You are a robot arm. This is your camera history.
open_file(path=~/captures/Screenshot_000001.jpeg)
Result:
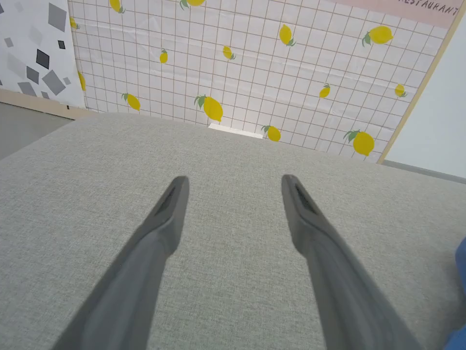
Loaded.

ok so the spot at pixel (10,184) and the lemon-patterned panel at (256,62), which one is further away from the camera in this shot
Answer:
the lemon-patterned panel at (256,62)
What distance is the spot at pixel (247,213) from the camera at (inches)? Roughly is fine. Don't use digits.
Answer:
ten inches
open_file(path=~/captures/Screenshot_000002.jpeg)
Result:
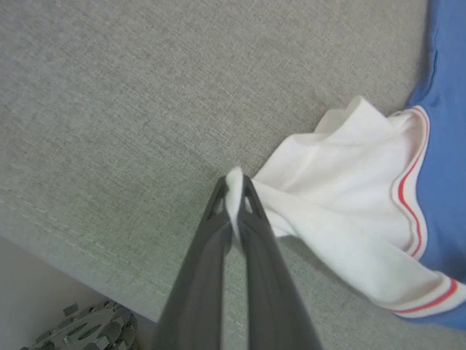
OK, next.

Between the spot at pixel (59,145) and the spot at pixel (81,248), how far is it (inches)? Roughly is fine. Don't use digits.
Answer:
two inches
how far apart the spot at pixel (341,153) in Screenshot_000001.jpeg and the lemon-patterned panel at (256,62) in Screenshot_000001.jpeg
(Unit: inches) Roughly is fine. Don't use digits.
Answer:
nineteen inches
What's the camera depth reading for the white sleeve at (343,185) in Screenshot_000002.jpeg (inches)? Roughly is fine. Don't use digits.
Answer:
five inches
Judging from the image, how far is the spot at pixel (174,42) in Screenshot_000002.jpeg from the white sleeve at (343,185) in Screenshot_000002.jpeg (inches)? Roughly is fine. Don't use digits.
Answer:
five inches
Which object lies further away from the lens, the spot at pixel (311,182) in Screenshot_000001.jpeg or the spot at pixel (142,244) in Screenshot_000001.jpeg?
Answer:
the spot at pixel (311,182) in Screenshot_000001.jpeg
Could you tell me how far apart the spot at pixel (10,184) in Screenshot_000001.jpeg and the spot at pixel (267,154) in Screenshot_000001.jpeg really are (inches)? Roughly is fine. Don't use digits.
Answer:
thirteen inches
